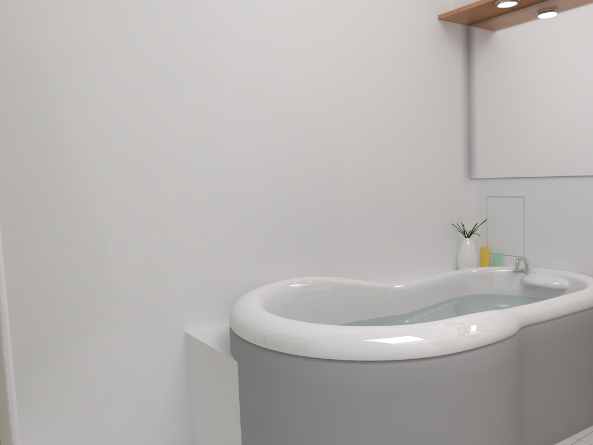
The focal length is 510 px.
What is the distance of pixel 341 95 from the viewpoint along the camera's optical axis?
2478mm

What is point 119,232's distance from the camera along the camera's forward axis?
1.91 m

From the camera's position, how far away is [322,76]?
241 cm

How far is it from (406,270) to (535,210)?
2.47 feet

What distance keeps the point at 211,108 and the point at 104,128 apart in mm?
436

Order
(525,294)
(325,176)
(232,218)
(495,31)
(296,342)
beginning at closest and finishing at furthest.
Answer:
(296,342)
(232,218)
(325,176)
(525,294)
(495,31)

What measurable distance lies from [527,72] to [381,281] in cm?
135

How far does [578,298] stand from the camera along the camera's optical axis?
2086 millimetres

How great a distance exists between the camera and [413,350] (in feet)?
4.63

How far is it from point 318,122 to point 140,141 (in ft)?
2.78

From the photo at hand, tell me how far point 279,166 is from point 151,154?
0.58 metres

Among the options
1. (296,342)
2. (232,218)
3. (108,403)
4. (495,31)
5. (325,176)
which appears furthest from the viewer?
(495,31)

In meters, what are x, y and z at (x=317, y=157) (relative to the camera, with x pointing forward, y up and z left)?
(2.41, 0.31, -0.10)

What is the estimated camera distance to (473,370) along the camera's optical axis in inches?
58.2

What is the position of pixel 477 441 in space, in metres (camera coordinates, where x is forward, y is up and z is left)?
(1.50, -0.64, -0.53)

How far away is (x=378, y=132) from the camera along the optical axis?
2624 millimetres

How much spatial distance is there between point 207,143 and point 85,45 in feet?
1.84

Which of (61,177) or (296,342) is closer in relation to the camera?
(296,342)

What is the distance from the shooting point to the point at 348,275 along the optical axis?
2.56 m

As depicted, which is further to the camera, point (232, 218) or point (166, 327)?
point (232, 218)

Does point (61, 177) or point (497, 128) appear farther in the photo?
point (497, 128)

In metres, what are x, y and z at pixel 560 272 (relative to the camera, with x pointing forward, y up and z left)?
(2.56, -0.25, -1.31)

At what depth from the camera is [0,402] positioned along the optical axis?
130cm
